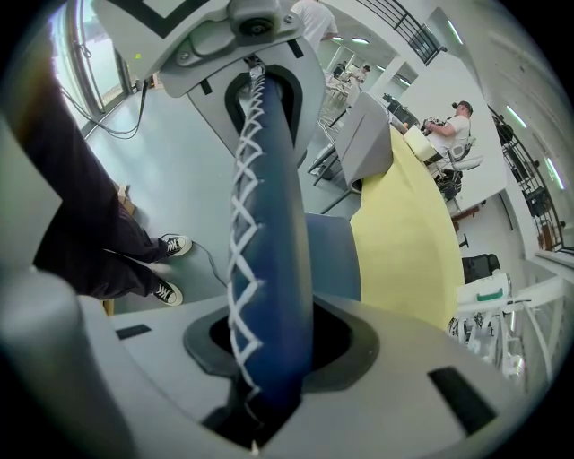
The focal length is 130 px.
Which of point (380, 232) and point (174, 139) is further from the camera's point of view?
point (174, 139)

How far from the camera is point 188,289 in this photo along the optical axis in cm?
62.4

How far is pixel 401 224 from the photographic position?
39.3cm

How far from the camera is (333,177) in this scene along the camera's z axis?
133.4 centimetres

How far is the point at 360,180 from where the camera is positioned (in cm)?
68.8

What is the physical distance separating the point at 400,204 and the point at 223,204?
3.202 feet

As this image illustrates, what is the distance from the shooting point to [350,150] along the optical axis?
63.4cm

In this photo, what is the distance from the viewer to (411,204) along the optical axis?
0.359 meters

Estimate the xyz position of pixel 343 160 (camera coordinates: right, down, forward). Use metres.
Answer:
(0.337, -0.376, 0.721)

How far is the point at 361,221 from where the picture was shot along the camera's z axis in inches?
22.78

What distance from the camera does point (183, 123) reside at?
3.478 feet

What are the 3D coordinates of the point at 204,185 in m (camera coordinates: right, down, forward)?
(-0.605, -0.285, 0.891)

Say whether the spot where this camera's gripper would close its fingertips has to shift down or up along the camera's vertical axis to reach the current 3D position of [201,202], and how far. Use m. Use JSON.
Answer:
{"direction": "up", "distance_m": 0.201}

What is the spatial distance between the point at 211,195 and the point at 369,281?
1061mm

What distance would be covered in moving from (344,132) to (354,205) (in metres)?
0.909

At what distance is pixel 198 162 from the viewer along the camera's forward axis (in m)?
0.935

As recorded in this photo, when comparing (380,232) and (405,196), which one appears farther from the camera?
(380,232)

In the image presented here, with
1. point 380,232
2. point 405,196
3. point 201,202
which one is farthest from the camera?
point 201,202

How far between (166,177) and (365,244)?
1386mm

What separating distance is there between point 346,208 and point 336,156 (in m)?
0.608

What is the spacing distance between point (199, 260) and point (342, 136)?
113.7 cm

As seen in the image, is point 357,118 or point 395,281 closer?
point 395,281

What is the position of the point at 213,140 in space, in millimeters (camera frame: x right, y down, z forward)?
(-689, -798, 1084)

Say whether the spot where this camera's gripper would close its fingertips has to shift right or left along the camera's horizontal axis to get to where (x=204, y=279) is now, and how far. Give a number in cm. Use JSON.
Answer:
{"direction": "left", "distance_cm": 46.2}

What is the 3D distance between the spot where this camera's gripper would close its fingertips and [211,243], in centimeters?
79.7

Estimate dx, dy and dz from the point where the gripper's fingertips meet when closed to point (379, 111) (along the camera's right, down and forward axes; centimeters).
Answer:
(38.2, -50.2, 27.4)

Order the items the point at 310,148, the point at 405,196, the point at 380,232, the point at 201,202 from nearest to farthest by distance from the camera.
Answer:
the point at 405,196 → the point at 380,232 → the point at 201,202 → the point at 310,148
